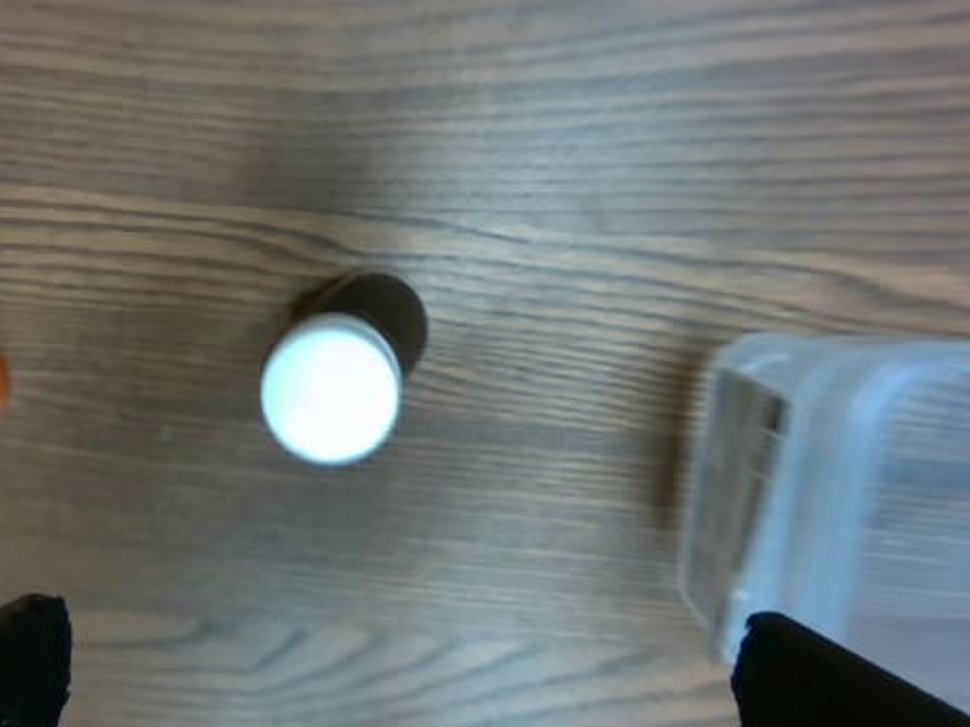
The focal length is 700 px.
the container at [887, 476] horizontal offset from tool tip ... right: 0.190 m
